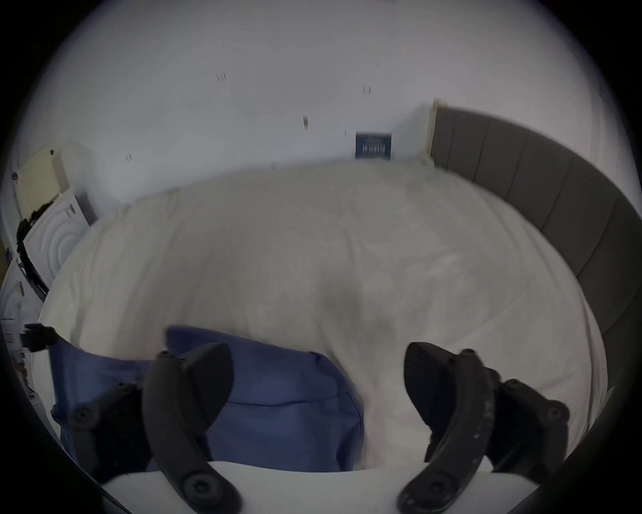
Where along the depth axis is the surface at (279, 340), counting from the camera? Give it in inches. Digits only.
7.9
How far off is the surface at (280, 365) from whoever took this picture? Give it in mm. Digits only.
154
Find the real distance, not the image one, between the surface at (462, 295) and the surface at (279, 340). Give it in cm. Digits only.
25.4
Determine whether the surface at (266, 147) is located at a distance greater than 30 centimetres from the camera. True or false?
true
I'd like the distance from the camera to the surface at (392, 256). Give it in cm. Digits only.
28.5
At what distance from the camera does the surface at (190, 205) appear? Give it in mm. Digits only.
486
